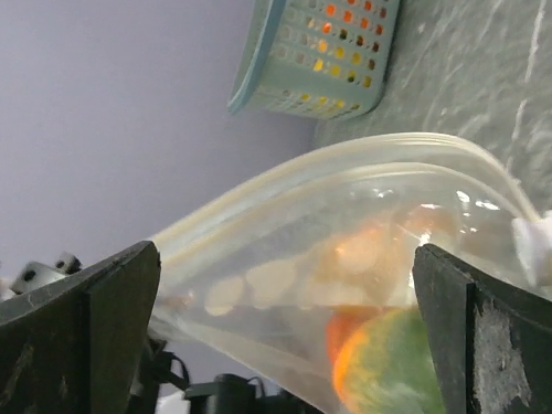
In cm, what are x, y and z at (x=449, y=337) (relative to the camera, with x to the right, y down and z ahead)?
(4.6, 3.4, 11.1)

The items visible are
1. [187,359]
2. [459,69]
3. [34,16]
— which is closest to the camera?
[459,69]

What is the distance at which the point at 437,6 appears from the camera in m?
0.456

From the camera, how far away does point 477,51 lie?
372 millimetres

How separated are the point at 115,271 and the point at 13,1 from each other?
77.6 centimetres

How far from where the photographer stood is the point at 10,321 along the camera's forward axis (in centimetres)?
8.2

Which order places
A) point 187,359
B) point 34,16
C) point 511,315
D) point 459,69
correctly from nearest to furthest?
point 511,315 < point 459,69 < point 34,16 < point 187,359

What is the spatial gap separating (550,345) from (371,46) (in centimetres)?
51.1

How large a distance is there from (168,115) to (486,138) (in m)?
0.569

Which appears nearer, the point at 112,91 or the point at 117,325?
the point at 117,325

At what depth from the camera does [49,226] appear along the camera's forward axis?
737 mm

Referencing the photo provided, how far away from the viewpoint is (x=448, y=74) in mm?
408

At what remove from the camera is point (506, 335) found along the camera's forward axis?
0.080m

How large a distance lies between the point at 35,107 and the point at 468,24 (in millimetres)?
658

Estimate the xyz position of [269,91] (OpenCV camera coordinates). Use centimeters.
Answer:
(-0.7, -13.8, 51.6)

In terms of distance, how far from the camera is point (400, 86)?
503 mm

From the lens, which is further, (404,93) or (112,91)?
(112,91)

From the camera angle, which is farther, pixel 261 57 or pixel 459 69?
pixel 261 57

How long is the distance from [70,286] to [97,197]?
698mm

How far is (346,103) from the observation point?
54.0 centimetres

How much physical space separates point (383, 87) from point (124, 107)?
1.471 feet

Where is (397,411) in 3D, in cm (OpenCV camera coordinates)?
(5.6, 9.4, 19.8)

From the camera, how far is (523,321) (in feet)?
0.248
